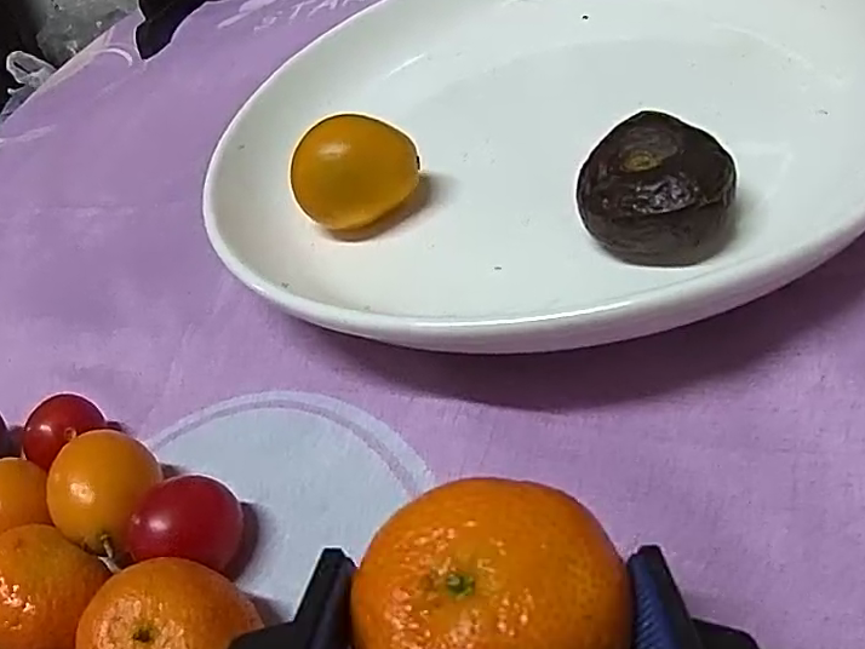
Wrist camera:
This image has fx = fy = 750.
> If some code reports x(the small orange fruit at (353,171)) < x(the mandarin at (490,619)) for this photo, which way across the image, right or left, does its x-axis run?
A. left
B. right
B
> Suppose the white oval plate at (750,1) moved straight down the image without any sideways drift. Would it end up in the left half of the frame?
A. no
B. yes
A
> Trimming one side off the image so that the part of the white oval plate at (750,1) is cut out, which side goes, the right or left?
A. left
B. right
B
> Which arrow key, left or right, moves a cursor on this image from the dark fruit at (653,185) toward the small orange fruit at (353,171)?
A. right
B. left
B
